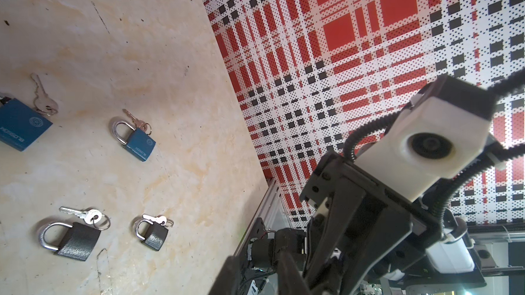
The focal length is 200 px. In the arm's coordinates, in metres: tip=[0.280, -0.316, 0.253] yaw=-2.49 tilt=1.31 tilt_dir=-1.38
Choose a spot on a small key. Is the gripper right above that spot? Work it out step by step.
Small key: at (90, 215)
Going straight down, the gripper lands at: (45, 284)
Error right in the image ≈ 0.011 m
Error up in the image ≈ 0.066 m
Image right, in the arm's axes = (cos(yaw), sin(yaw)) = (cos(-2.49), sin(-2.49)) = (-0.795, -0.606)
Image up, in the arm's axes = (-sin(yaw), cos(yaw)) = (0.606, -0.795)
Move = error right × image right + error up × image up = 0.011 × (-0.795, -0.606) + 0.066 × (0.606, -0.795) = (0.031, -0.059) m
New position = tip + move = (0.280, -0.316) + (0.031, -0.059) = (0.311, -0.375) m
Length of the move = √(0.031² + (-0.059)²) = 0.067 m
Lined up (within 0.02 m)? 0.067 ≥ 0.02, so no
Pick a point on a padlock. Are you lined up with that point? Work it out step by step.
Padlock: at (139, 143)
Going straight down, the gripper lands at: (45, 284)
Error right in the image ≈ 0.026 m
Error up in the image ≈ 0.169 m
Image right, in the arm's axes = (cos(yaw), sin(yaw)) = (cos(-2.49), sin(-2.49)) = (-0.795, -0.606)
Image up, in the arm's axes = (-sin(yaw), cos(yaw)) = (0.606, -0.795)
Move = error right × image right + error up × image up = 0.026 × (-0.795, -0.606) + 0.169 × (0.606, -0.795) = (0.082, -0.150) m
New position = tip + move = (0.280, -0.316) + (0.082, -0.150) = (0.362, -0.466) m
Length of the move = √(0.082² + (-0.150)²) = 0.171 m
Lined up (within 0.02 m)? 0.171 ≥ 0.02, so no
